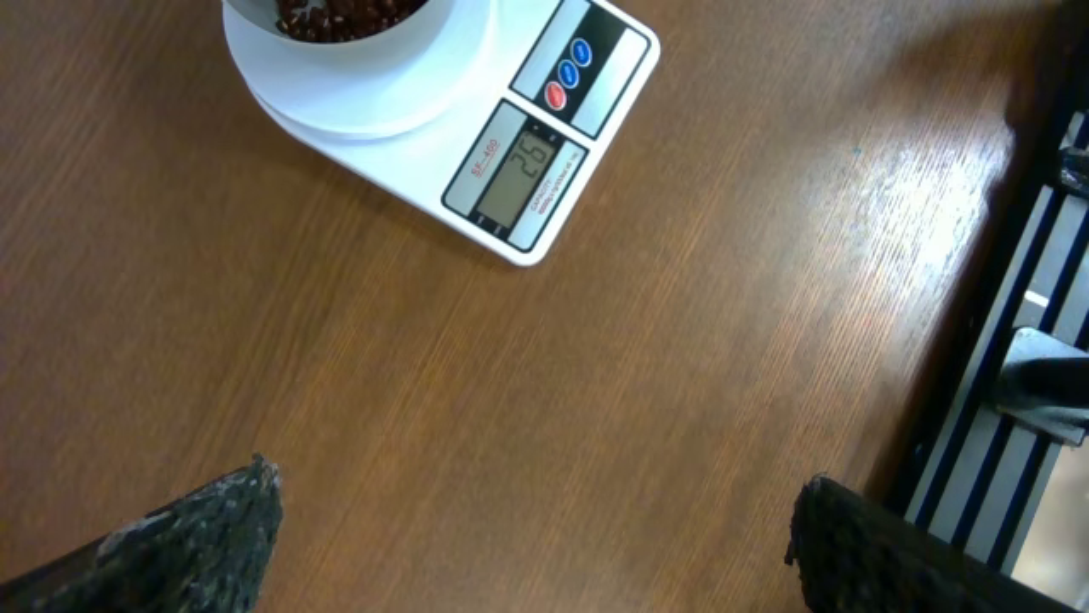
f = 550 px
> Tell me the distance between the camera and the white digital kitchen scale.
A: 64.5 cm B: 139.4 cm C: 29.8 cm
C
